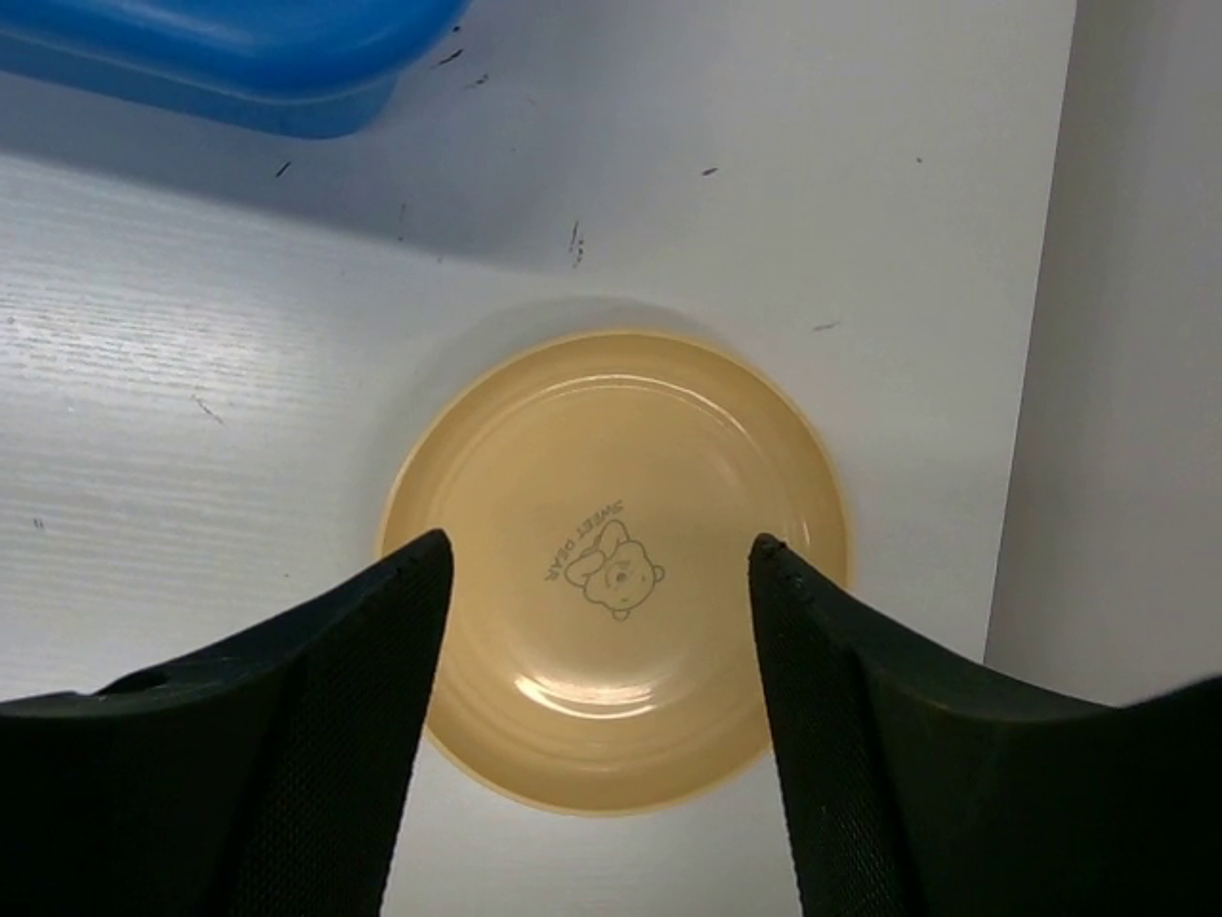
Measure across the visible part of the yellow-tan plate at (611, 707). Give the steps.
Physical size ≈ 20.1 cm
Edge pixels: (560, 340), (685, 797)
Size in the image = √((685 − 560)² + (797 − 340)²) = 474 px
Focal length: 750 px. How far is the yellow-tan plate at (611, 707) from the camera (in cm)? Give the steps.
Depth = focal length × physical size ÷ size in the image = 750 × 20.1 ÷ 474 = 31.8 cm
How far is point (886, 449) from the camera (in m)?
0.353
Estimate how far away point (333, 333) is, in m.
0.293
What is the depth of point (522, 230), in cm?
30.8
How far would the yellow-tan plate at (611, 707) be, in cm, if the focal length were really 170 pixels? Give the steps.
Depth = focal length × physical size ÷ size in the image = 170 × 20.1 ÷ 474 = 7.2 cm
